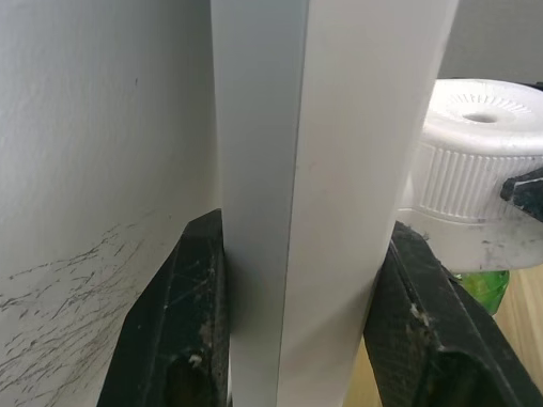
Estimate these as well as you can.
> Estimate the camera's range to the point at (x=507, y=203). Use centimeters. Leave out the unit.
10.7
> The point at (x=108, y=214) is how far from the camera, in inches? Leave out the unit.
3.7
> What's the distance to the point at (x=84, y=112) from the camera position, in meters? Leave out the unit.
0.077
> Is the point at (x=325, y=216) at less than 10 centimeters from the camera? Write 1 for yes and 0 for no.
1
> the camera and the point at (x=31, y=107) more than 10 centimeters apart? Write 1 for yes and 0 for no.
0
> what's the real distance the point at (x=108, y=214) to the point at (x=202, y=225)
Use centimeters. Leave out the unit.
2.6
